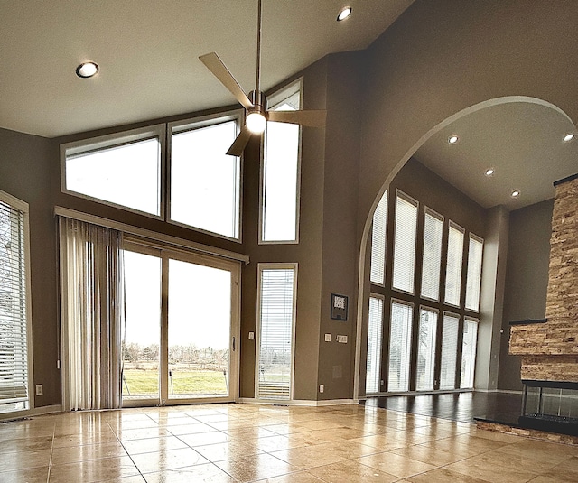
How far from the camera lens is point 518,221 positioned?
12.0 meters

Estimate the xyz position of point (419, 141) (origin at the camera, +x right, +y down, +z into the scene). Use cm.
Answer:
(190, -146, 603)

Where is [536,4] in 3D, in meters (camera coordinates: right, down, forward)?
(2.80, -2.68, 4.68)

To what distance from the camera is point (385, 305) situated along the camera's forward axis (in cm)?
867

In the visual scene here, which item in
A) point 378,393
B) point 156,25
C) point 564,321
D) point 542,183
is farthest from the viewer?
point 542,183

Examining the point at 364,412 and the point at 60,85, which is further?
the point at 364,412

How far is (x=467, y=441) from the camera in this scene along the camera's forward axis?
4.29 metres

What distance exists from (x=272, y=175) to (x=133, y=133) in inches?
86.0

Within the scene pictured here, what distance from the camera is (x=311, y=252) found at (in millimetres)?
6262

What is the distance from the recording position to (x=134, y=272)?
18.3ft

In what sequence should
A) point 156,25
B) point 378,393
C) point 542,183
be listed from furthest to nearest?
1. point 542,183
2. point 378,393
3. point 156,25

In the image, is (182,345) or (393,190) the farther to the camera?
(393,190)

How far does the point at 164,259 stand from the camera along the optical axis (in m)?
5.86

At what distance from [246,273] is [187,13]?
3.78 meters

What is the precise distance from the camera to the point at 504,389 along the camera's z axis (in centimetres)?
1131

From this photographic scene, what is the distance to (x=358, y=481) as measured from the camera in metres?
2.91

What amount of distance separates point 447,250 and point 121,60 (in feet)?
29.2

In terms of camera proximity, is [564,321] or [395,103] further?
[395,103]

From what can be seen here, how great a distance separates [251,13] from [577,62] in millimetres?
3434

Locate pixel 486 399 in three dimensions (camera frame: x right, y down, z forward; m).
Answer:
(4.13, 3.31, 8.66)

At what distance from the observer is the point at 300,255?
6.32 metres

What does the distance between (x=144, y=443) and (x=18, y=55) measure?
3529 millimetres

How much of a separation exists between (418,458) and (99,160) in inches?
196
